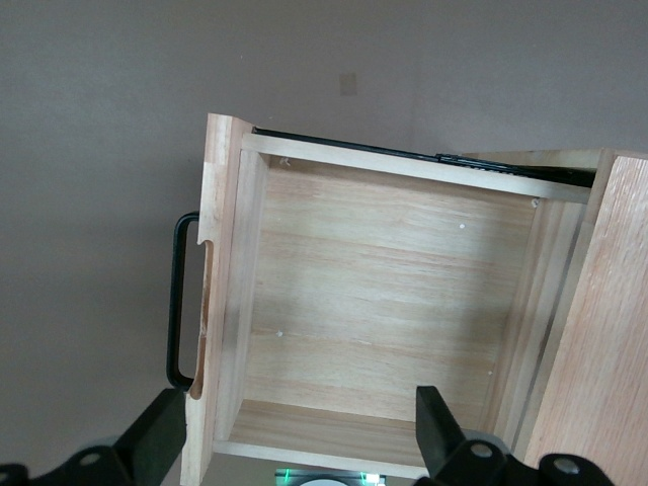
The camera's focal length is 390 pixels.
### How far do you reckon pixel (572,134) is from pixel (159,61)? Measure in cm. No need to be exact. Write numbers in words.
sixty centimetres

### closer to camera: pixel (496,388) or pixel (189,175)?
pixel (496,388)

### Distance of pixel (288,281) from camera < 70 centimetres? Reply YES or NO.
YES

### Estimate the true distance between pixel (189,175) and pixel (293,237). Measure in cm. No need to be exact. Write numbers in words.
twenty-eight centimetres

### Is the camera more than 30 centimetres away from pixel (141,17)? Reply YES or NO.
YES

### Work out how far pixel (159,61) is from the camera's viewpoint. Measure in cm. No need to be exact. Write numbers in words.
fifty-five centimetres

### What depth does the camera see pixel (293,237) at? Measure in cm. No need to be exact. Write numbers in words.
thirty-eight centimetres

### Could you estimate how far pixel (572,134) is from the camera? Measure in cm. No need to be exact. Write numbers in words.
fifty-seven centimetres

